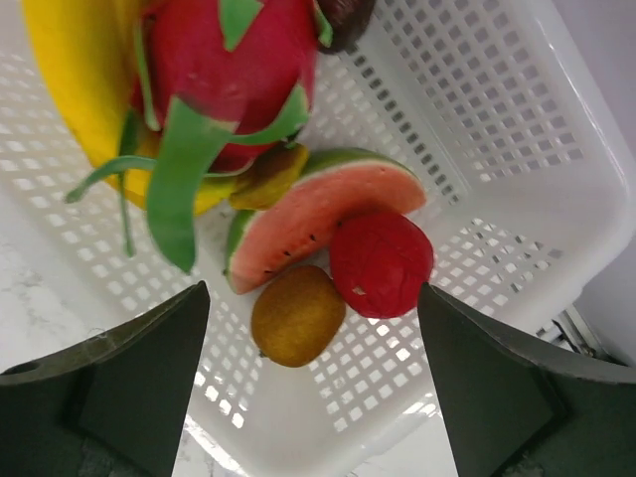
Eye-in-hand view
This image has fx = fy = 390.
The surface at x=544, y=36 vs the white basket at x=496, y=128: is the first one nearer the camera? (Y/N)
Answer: Y
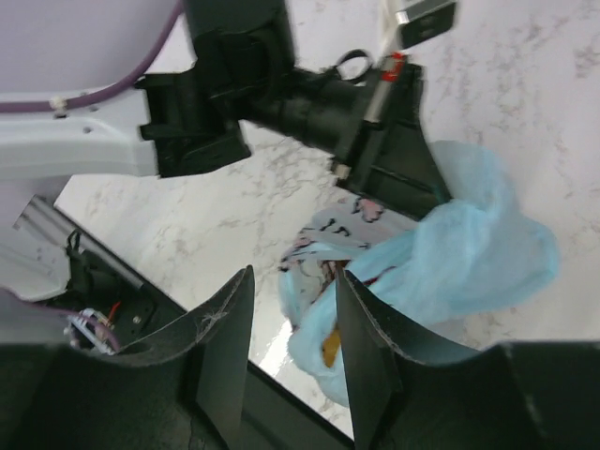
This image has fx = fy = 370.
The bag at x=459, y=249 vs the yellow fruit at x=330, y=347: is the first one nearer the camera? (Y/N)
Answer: Y
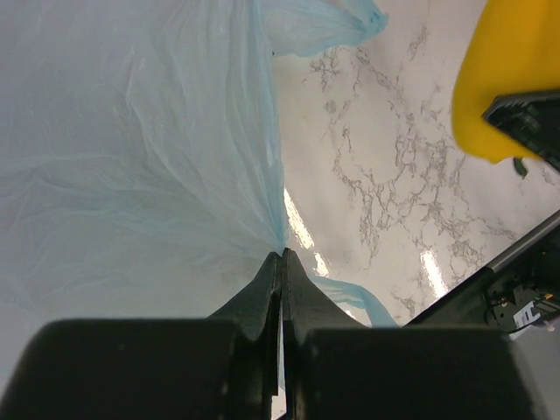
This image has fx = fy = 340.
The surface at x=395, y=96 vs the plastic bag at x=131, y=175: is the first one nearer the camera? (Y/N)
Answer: N
